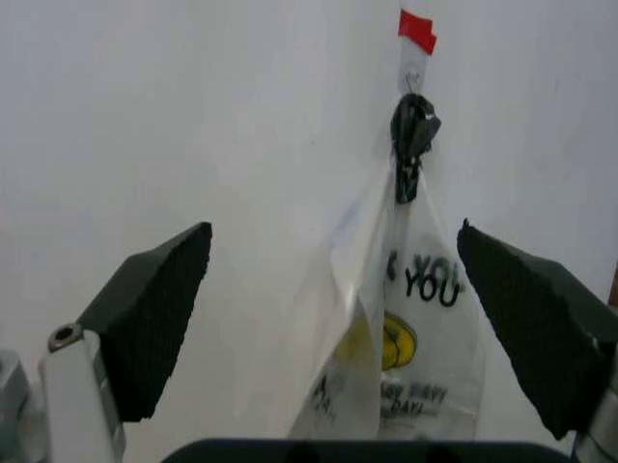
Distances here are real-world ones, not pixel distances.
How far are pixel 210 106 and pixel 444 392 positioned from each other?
436mm

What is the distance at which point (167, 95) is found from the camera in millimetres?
353

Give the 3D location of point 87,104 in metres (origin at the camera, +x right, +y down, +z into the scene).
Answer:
(-0.235, -0.104, 0.333)

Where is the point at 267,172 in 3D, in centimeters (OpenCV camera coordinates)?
(-4.9, -5.8, 39.4)

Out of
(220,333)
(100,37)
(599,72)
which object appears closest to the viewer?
(100,37)

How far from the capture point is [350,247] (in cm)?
39.1

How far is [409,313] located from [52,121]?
465 mm

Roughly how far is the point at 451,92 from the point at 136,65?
0.408 metres

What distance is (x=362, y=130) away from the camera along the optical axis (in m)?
0.421

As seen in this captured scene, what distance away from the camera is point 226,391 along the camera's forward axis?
0.419m

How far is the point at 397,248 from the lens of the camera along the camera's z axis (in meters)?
0.446

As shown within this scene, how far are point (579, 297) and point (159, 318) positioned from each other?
0.115 m

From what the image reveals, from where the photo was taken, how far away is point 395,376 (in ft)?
1.497

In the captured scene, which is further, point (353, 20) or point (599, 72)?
point (599, 72)

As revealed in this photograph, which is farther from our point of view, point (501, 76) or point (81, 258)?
point (501, 76)

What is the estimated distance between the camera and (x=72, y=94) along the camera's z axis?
328 mm

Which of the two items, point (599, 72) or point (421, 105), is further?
point (599, 72)

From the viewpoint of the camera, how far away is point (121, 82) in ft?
1.111

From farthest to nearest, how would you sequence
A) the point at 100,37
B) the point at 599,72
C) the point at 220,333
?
the point at 599,72
the point at 220,333
the point at 100,37

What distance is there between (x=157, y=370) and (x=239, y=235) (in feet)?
1.016

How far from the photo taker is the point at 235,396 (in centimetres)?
42.3

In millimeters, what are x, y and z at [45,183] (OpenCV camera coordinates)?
(-280, -40, 333)

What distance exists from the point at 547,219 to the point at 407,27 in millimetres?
354
